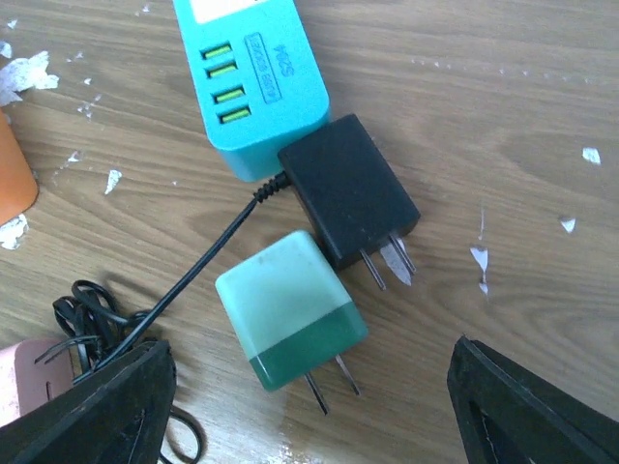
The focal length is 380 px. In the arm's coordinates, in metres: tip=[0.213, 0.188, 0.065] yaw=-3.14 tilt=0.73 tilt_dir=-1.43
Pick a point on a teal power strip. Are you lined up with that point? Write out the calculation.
Teal power strip: pixel (263, 97)
Spot straight below the gripper: (324, 356)
Offset right in the image ≈ -0.021 m
Offset up in the image ≈ 0.095 m
Image right, in the arm's axes = (cos(yaw), sin(yaw)) = (cos(-3.14), sin(-3.14)) = (-1.000, -0.002)
Image up, in the arm's axes = (-sin(yaw), cos(yaw)) = (0.002, -1.000)
Move = offset right * image right + offset up * image up = -0.021 * (-1.000, -0.002) + 0.095 * (0.002, -1.000) = (0.021, -0.095) m
New position = tip + move = (0.213, 0.188) + (0.021, -0.095) = (0.234, 0.093) m
Distance to move = sqrt(0.021^2 + (-0.095)^2) = 0.097 m
Lined up (within 0.02 m)? 0.097 >= 0.02, so no
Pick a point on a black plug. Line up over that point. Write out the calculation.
Black plug: pixel (358, 205)
Spot straight below the gripper: (324, 356)
Offset right in the image ≈ 0.013 m
Offset up in the image ≈ 0.050 m
Image right, in the arm's axes = (cos(yaw), sin(yaw)) = (cos(-3.14), sin(-3.14)) = (-1.000, -0.002)
Image up, in the arm's axes = (-sin(yaw), cos(yaw)) = (0.002, -1.000)
Move = offset right * image right + offset up * image up = 0.013 * (-1.000, -0.002) + 0.050 * (0.002, -1.000) = (-0.013, -0.050) m
New position = tip + move = (0.213, 0.188) + (-0.013, -0.050) = (0.200, 0.138) m
Distance to move = sqrt((-0.013)^2 + (-0.050)^2) = 0.052 m
Lined up already (within 0.02 m)? 0.052 >= 0.02, so no
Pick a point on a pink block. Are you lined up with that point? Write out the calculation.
Pink block: pixel (29, 384)
Spot straight below the gripper: (324, 356)
Offset right in the image ≈ -0.110 m
Offset up in the image ≈ -0.010 m
Image right, in the arm's axes = (cos(yaw), sin(yaw)) = (cos(-3.14), sin(-3.14)) = (-1.000, -0.002)
Image up, in the arm's axes = (-sin(yaw), cos(yaw)) = (0.002, -1.000)
Move = offset right * image right + offset up * image up = -0.110 * (-1.000, -0.002) + (-0.010) * (0.002, -1.000) = (0.110, 0.010) m
New position = tip + move = (0.213, 0.188) + (0.110, 0.010) = (0.323, 0.198) m
Distance to move = sqrt(0.110^2 + 0.010^2) = 0.110 m
Lined up (within 0.02 m)? 0.110 >= 0.02, so no
